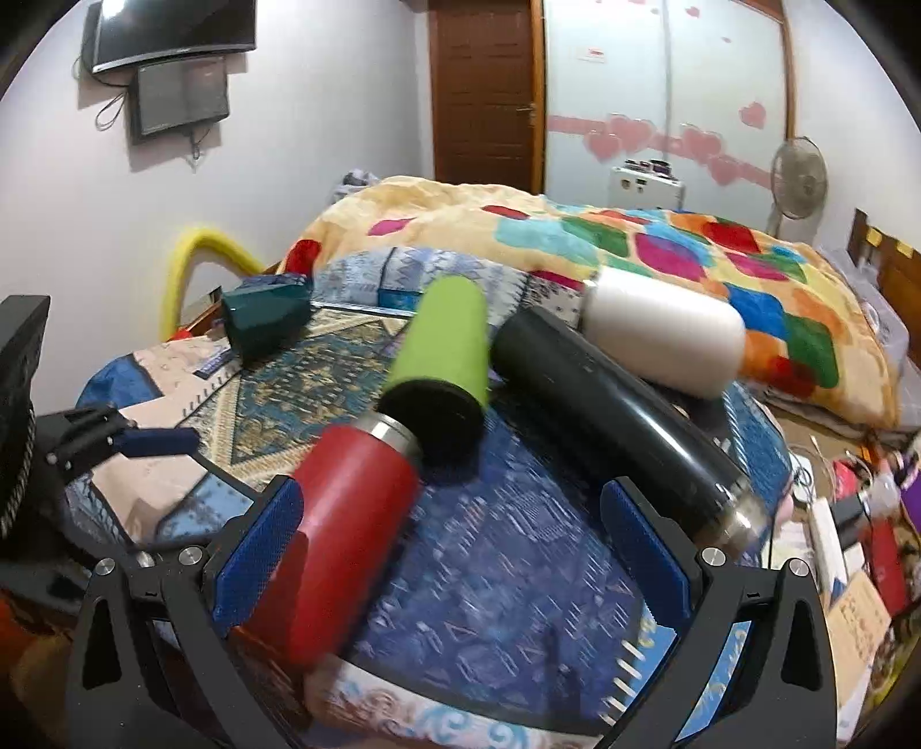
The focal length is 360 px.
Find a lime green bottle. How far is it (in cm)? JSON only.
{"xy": [446, 352], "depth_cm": 20.3}
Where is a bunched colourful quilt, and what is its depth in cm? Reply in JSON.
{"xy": [634, 241], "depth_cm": 61.5}
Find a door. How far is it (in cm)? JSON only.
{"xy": [487, 87], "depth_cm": 192.3}
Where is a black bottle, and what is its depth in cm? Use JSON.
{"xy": [622, 421], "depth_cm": 16.4}
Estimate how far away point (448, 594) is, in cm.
14.9
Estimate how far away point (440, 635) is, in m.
0.132
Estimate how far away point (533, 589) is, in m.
0.149
